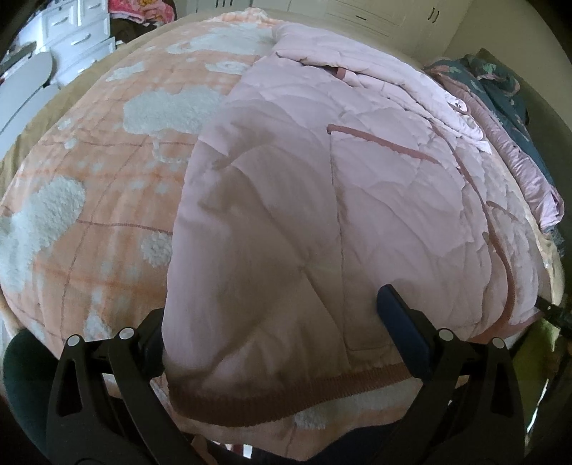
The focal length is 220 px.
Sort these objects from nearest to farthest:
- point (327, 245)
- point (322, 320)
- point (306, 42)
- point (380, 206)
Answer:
point (322, 320)
point (327, 245)
point (380, 206)
point (306, 42)

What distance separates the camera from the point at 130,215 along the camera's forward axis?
0.388 ft

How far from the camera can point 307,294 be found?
3.73 inches

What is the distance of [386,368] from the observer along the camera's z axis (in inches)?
3.71

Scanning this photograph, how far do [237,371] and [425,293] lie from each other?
117mm

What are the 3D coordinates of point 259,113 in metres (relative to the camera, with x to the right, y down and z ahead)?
(-0.020, -0.088, 0.152)

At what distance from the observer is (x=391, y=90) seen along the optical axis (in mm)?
270

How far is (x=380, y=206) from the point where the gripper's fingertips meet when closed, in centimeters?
8.0

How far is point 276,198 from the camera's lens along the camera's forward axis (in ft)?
0.366

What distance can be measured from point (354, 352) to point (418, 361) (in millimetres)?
40

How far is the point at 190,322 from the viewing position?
2.59 inches

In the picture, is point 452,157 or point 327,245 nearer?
point 327,245

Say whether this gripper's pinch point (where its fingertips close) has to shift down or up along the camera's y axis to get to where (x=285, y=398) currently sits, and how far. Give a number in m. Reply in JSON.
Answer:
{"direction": "down", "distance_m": 0.032}

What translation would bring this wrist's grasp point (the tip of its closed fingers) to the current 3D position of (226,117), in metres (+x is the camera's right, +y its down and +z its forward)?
(-0.043, -0.114, 0.011)

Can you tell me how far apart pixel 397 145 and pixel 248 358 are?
0.676 feet

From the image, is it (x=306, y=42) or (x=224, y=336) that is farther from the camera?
(x=306, y=42)

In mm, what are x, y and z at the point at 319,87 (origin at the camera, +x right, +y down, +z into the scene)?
(38, -159, 211)

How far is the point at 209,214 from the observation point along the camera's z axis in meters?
0.091

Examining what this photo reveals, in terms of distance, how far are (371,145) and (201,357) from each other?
0.185 m

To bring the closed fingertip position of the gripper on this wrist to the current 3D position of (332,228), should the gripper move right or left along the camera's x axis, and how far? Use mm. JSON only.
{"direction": "right", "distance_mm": 26}

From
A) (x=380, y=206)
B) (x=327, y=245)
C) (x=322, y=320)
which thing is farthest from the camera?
(x=380, y=206)

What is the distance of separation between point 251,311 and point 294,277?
0.085 ft

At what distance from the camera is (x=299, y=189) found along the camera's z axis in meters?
0.121

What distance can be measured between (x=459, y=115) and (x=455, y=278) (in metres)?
0.404

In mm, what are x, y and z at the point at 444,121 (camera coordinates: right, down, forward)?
(286, -192, 286)

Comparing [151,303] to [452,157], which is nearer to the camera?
[151,303]

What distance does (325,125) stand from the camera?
167mm
